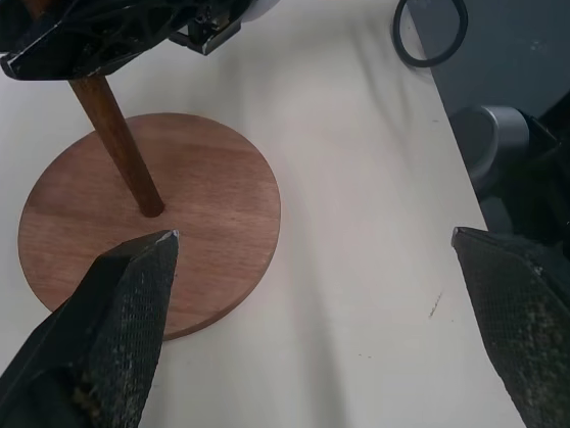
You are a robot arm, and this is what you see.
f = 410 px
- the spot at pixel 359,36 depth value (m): 0.319
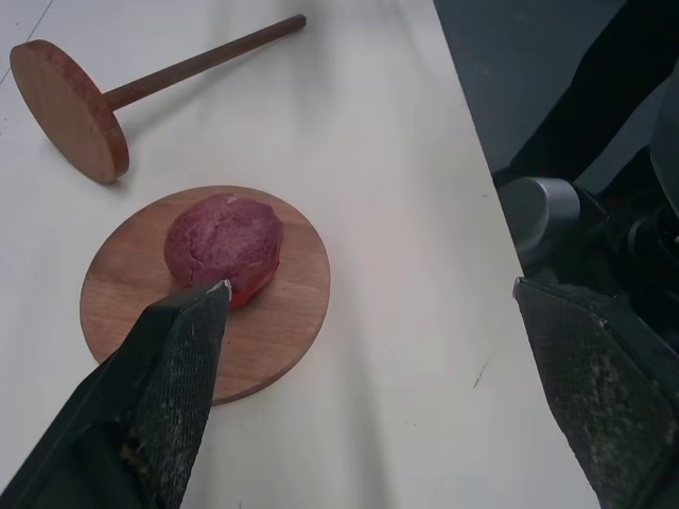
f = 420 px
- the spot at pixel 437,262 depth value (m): 0.269
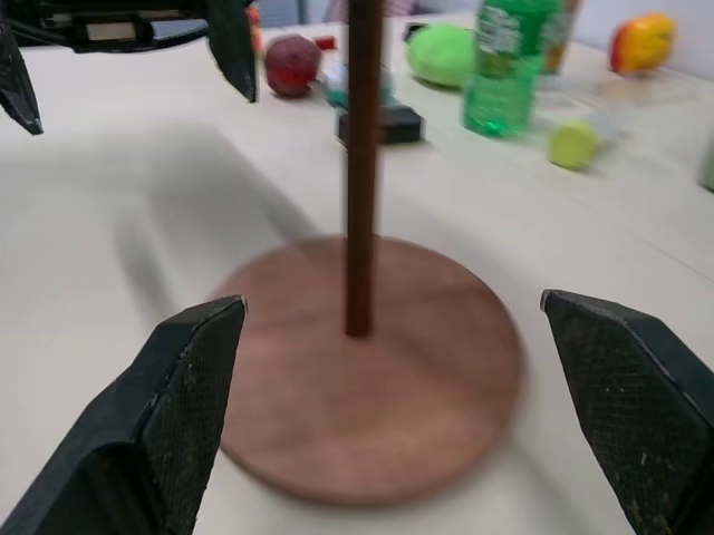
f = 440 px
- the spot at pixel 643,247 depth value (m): 0.271
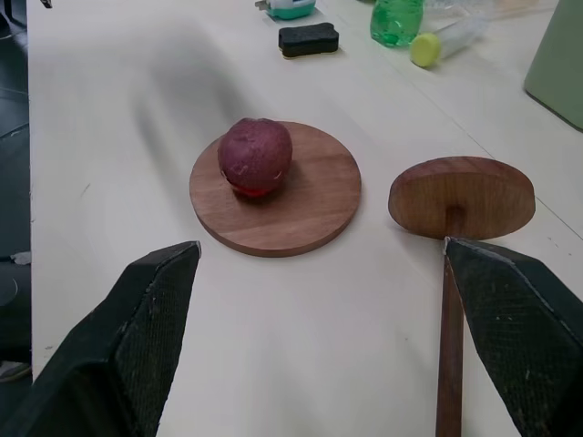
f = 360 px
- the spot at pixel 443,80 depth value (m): 0.408
